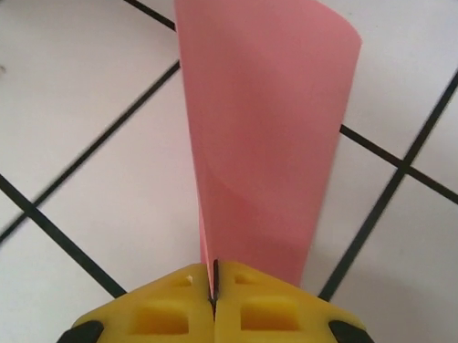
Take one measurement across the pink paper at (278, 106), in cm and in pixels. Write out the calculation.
Physical size: about 6.5 cm
Endpoints: (186, 102), (344, 110)
Size in pixels = sqrt((344 - 186)^2 + (110 - 102)^2) = 158 px
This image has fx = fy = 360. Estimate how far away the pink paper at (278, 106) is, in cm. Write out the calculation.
Depth = focal length * physical size / size in pixels = 360 * 6.5 / 158 = 14.8 cm
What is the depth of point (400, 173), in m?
0.136
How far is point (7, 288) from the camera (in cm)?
12.1
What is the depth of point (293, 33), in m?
0.164
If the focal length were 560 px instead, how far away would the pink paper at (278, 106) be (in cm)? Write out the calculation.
Depth = focal length * physical size / size in pixels = 560 * 6.5 / 158 = 23.0 cm
